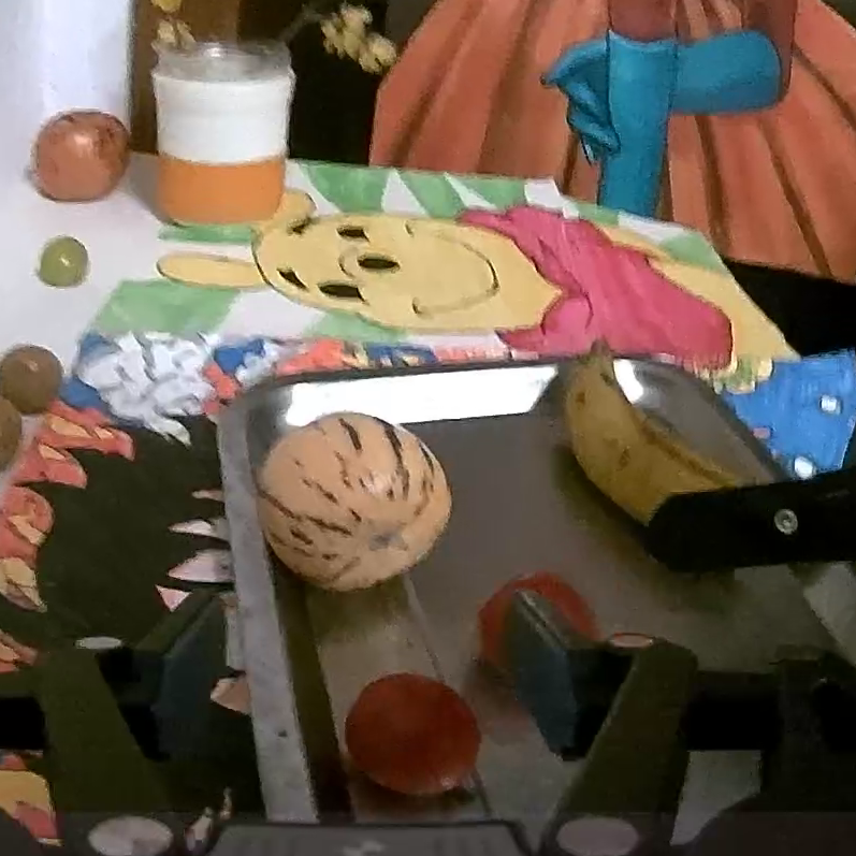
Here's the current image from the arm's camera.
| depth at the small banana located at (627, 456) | 26.7 centimetres. |
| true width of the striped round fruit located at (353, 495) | 5.3 centimetres. |
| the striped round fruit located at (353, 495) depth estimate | 21.5 centimetres. |
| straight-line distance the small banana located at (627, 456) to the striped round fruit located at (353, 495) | 10.8 centimetres. |
